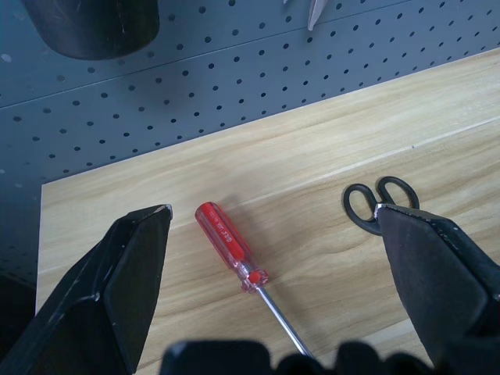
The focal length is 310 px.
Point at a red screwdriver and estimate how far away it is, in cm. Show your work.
Location: (219, 230)
Endpoints: (243, 290), (267, 274)
Size in the image = sqrt((267 - 243)**2 + (290 - 274)**2) = 29 px
Physical size ~ 2.3 cm
Depth = focal length * physical size / size in the image = 310 * 2.3 / 29 = 24.6 cm
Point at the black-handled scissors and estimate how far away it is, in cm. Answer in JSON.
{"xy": [370, 226], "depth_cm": 25.5}
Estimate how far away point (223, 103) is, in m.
0.315
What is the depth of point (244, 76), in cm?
29.6
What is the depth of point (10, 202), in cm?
33.7
